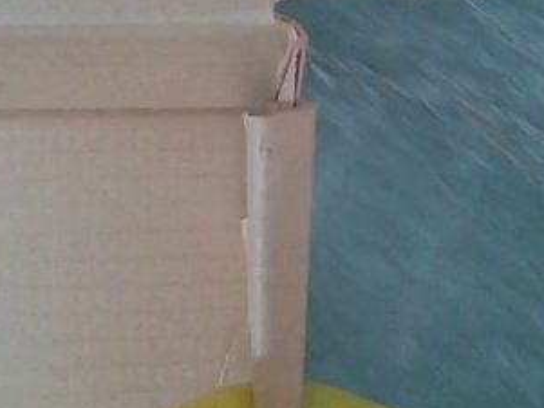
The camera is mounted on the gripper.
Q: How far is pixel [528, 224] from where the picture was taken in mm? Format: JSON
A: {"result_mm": 136}
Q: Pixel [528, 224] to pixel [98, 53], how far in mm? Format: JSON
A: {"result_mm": 86}
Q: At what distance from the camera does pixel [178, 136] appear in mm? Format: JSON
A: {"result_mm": 113}
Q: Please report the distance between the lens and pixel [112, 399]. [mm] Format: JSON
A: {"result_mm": 117}
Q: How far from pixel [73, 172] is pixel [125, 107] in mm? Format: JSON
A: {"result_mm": 13}
